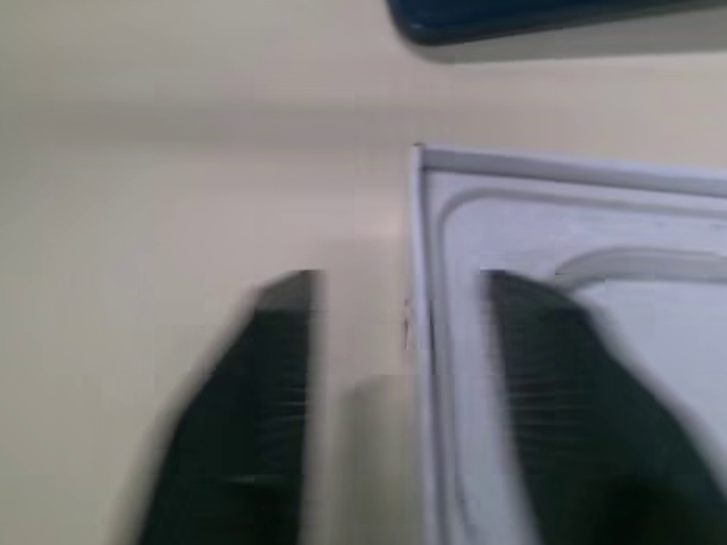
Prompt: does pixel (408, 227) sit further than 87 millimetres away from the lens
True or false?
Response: True

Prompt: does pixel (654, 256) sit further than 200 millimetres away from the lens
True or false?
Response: False

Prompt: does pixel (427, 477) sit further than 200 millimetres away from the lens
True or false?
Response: False

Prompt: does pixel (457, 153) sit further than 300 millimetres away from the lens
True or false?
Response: False

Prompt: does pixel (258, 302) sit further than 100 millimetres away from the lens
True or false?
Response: False

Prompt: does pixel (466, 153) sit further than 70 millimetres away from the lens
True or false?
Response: True

